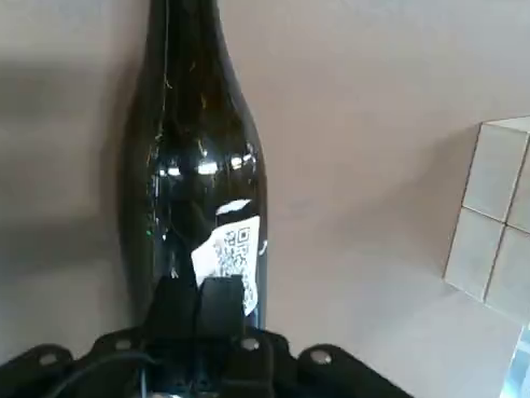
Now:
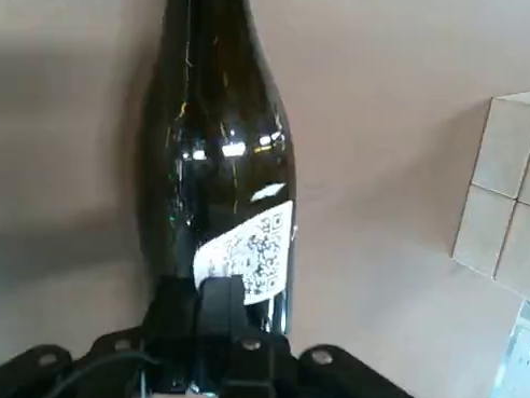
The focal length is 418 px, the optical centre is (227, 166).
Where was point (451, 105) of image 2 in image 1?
[439, 128]
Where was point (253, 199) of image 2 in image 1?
[218, 212]
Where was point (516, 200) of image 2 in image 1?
[505, 223]
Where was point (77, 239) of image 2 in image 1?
[64, 242]
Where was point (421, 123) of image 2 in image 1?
[408, 145]
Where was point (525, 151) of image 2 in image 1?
[513, 176]
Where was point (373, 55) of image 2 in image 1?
[356, 79]
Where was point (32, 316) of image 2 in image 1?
[20, 312]
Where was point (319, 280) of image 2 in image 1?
[303, 295]
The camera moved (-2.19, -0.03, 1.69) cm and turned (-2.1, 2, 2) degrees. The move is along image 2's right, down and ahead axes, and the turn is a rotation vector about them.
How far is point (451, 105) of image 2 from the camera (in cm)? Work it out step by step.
Same point in image 1: (439, 128)
Lens distortion: small
Without the rotation = (439, 128) rotated by (2.1, -2, -2) degrees = (420, 106)
Disparity in x = 420 − 451 = -31 px
Pixels from centre = 420 − 227 = 193 px
Depth = (focal length × move right − pixels from centre × move ahead) ÷ disparity = (418 × (-2.19) − 193 × 1.69) ÷ (-31) = (-915.42 − 326.17) ÷ (-31) = -1241.59 ÷ (-31) = 40.1 cm
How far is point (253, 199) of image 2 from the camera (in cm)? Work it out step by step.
Same point in image 1: (218, 212)
Lens distortion: small
Without the rotation = (218, 212) rotated by (2.1, -2, -2) degrees = (205, 197)
Disparity in x = 205 − 253 = -48 px
Pixels from centre = 205 − 227 = -22 px
Depth = (focal length × move right − pixels from centre × move ahead) ÷ disparity = (418 × (-2.19) − (-22) × 1.69) ÷ (-48) = (-915.42 − (-37.18)) ÷ (-48) = -878.24 ÷ (-48) = 18.3 cm
